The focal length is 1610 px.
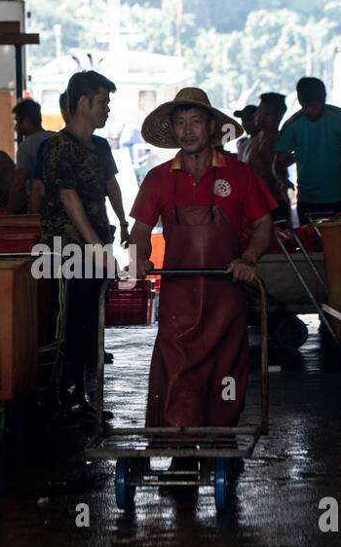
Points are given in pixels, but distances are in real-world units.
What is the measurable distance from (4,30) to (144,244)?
10.6 meters

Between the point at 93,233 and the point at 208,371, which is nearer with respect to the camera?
the point at 208,371

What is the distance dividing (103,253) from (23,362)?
31.3 inches

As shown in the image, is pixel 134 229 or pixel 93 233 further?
pixel 93 233

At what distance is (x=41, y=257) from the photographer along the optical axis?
9.45 m

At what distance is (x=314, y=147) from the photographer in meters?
13.7

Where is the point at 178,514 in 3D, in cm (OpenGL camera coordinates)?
(4, -111, -738)

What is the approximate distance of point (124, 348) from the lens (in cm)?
1421

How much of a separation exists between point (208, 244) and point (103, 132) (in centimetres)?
3093

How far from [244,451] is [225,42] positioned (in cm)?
6097

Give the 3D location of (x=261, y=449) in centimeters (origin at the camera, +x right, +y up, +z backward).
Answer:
(51, -99, -907)

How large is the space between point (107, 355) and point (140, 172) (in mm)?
21539

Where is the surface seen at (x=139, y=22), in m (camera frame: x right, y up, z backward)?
(-1.29, 10.48, -67.40)

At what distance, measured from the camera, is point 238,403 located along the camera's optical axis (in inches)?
305

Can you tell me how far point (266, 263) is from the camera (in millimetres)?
12445

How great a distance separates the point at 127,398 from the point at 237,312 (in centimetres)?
314

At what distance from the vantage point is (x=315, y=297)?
12.0 metres

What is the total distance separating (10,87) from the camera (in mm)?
25705

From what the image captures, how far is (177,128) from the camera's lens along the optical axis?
7.58 meters

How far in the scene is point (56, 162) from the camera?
946 centimetres
